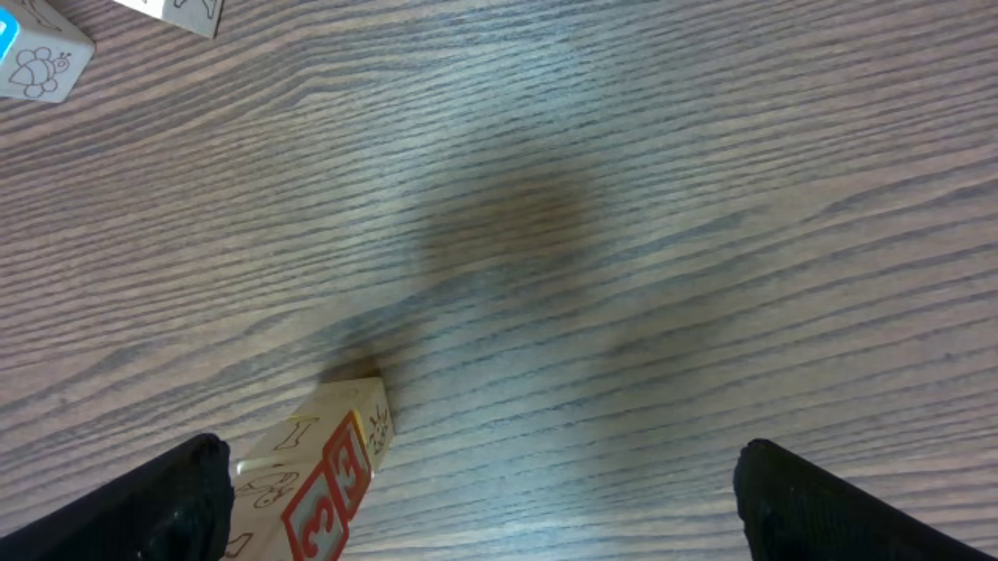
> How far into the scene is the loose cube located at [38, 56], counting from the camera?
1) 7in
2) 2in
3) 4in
1)
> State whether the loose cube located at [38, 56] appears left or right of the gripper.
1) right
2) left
2)
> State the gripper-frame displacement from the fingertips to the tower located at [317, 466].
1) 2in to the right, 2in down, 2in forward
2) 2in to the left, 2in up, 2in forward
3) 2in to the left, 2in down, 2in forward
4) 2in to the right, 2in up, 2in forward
3)
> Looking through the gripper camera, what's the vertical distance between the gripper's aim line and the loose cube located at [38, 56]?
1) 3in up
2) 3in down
1)
